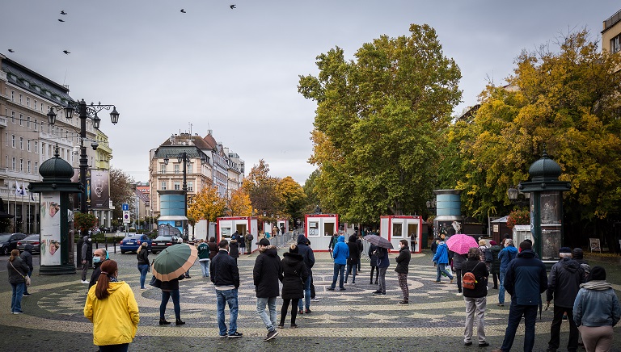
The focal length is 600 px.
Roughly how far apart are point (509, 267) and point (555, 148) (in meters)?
25.6

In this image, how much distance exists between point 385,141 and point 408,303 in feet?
96.4

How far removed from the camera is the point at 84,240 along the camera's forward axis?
24.7 m

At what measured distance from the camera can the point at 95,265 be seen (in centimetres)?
1222

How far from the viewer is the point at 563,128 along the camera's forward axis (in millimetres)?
34281

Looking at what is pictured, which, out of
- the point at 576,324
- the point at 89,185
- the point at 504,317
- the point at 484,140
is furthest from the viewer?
the point at 484,140

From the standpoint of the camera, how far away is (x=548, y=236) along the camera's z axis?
869 inches

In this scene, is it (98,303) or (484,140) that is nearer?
(98,303)

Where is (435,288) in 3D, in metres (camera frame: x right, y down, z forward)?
(4.20, 3.79, 20.22)

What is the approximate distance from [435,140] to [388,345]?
131 ft

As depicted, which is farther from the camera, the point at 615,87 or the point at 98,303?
the point at 615,87

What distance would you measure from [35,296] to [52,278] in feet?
21.3

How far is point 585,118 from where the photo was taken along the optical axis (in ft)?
111

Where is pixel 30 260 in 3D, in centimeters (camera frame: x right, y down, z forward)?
(-778, 235, 1672)

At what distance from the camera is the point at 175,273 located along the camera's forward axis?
12352 millimetres

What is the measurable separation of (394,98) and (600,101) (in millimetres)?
16402

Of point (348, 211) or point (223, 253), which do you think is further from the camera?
point (348, 211)

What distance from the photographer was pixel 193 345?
10891mm

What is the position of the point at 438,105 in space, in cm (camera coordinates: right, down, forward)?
(1058, -584, 4969)

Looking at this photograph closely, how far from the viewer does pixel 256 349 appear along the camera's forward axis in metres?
10.6

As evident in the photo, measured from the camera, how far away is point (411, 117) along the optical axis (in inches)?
1773

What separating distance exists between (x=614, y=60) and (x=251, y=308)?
1125 inches

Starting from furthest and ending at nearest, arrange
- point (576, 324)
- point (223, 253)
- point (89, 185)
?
point (89, 185) → point (223, 253) → point (576, 324)
